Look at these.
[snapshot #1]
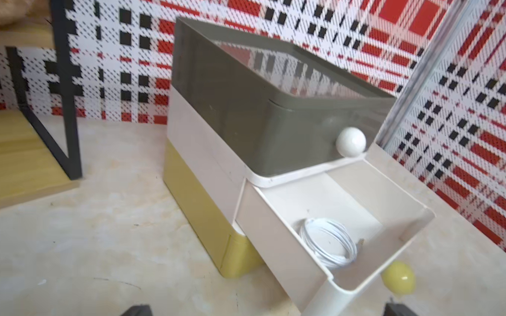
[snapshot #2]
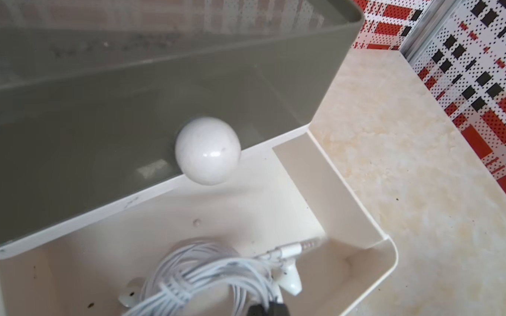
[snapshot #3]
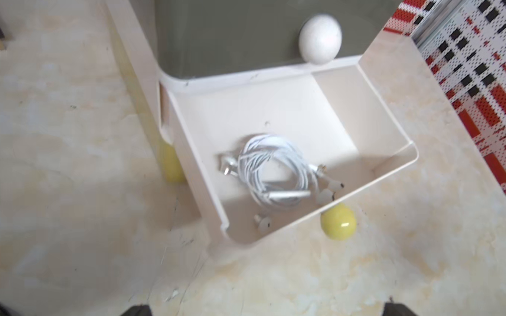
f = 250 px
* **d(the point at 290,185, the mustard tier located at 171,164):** 0.114 metres
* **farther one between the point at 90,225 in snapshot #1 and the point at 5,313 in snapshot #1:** the point at 90,225 in snapshot #1
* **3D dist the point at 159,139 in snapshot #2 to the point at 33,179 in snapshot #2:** 0.044 metres
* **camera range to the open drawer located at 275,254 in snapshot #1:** 0.211 metres
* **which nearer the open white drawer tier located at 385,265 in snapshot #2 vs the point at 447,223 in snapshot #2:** the open white drawer tier located at 385,265 in snapshot #2
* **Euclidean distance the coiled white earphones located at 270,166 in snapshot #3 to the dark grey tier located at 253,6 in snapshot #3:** 0.124 metres
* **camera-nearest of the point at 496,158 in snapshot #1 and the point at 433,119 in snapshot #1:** the point at 496,158 in snapshot #1
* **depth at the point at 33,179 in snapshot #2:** 0.092 metres
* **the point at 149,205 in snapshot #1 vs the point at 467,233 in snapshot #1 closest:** the point at 149,205 in snapshot #1
